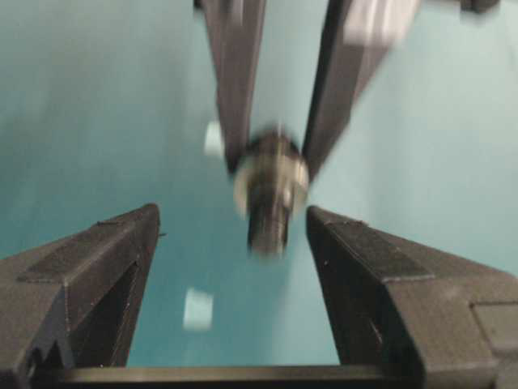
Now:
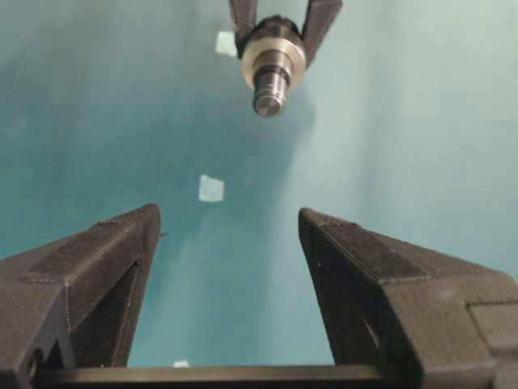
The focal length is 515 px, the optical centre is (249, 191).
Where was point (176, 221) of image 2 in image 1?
[155, 352]
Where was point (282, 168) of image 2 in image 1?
[279, 283]
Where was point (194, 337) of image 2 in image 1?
out of view
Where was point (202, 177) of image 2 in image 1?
[188, 295]
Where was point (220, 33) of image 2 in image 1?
[209, 125]
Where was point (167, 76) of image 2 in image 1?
[149, 175]
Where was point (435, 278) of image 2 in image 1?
on the gripper
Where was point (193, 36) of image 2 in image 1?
[180, 128]
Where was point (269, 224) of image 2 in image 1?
[265, 353]
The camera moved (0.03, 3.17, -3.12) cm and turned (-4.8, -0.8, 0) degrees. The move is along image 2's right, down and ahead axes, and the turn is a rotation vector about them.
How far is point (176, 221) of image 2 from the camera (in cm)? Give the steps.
Match in image 1: (155, 352)
Lens distortion: small
With the camera's turn undone = (155, 352) rotated by (4.8, 0.8, 0) degrees = (164, 305)
Shift in y = 305 - 221 = 84 px
Pixels from centre = 305 - 191 = 114 px
Depth = (focal length * move down - pixels from centre * move ahead) / shift = (515 * 3.17 - 114 * (-3.12)) / 84 = (1632.55 - (-355.68)) / 84 = 1988.23 / 84 = 23.7 cm
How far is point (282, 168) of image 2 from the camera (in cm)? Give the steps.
Match in image 1: (279, 283)
Lens distortion: small
With the camera's turn undone = (279, 283) rotated by (4.8, 0.8, 0) degrees = (286, 239)
Shift in y = 239 - 168 = 71 px
Pixels from centre = 239 - 191 = 48 px
Depth = (focal length * move down - pixels from centre * move ahead) / shift = (515 * 3.17 - 48 * (-3.12)) / 71 = (1632.55 - (-149.76)) / 71 = 1782.31 / 71 = 25.1 cm
